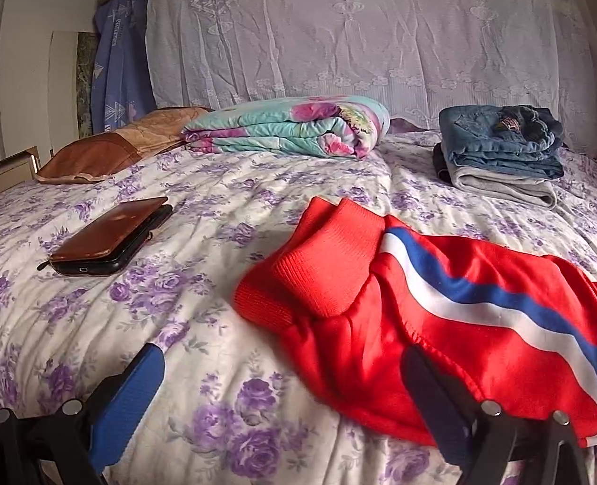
[request] So how much further back is the point at <135, 43> than the point at <282, 341>, then, in inches?
[reply] 33.7 in
[request] Can you see whether the point at <57, 232> or the point at <360, 358> is farther from the camera?
[reply] the point at <57, 232>
[request] Length of the straight line joining the point at <514, 326> and the point at <57, 232>, in inches?
[reply] 16.4 in
